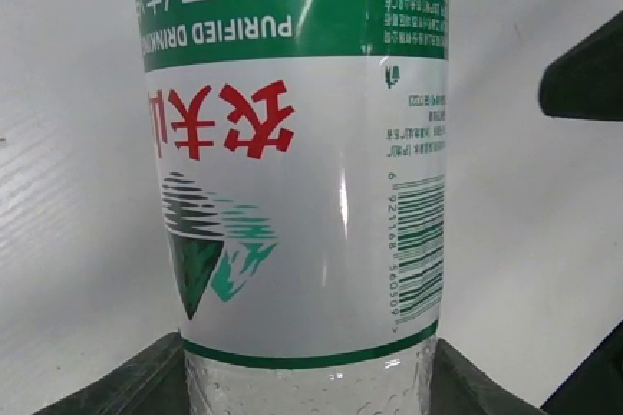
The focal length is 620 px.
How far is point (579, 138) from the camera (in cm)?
41.9
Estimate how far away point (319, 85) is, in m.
0.101
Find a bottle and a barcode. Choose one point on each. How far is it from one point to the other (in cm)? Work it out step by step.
Bottle: pixel (290, 16), depth ≈ 9.8 cm
Barcode: pixel (418, 196), depth ≈ 11.5 cm
Difference in the image plane ≈ 3.4 cm
Depth difference = 11.5 - 9.8 = 1.7 cm
Straight-line distance = sqrt(difference in the image plane^2 + depth difference^2) = sqrt(3.4^2 + 1.7^2) = 3.8 cm
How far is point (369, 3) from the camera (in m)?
0.100
